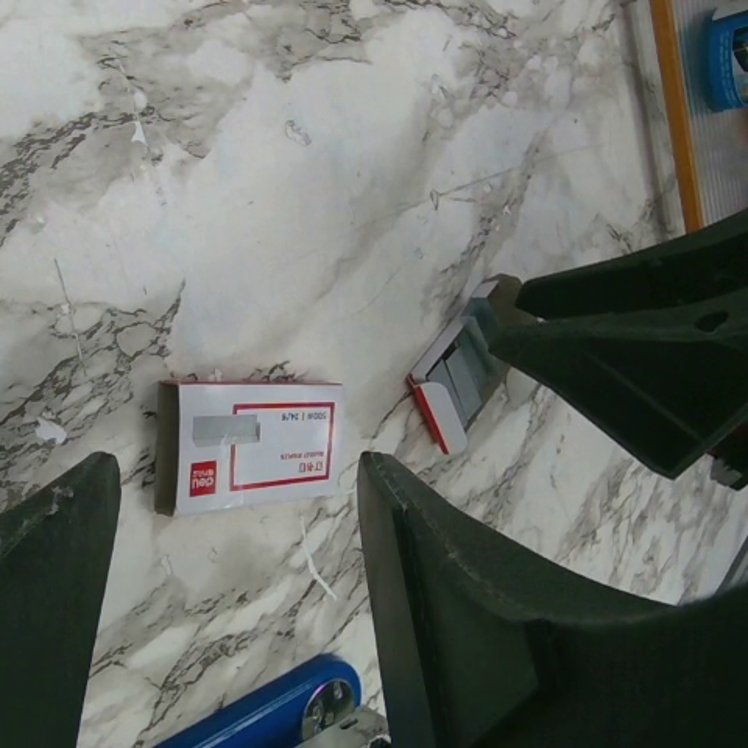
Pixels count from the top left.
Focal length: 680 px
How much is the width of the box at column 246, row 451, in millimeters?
Around 38 millimeters, I'd say.
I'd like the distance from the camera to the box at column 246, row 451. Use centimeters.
Looks like 21.0 centimeters.
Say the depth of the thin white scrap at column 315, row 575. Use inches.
9.8 inches from the camera.
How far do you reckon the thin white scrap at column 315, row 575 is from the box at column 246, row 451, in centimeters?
Best guess: 6.8 centimeters.
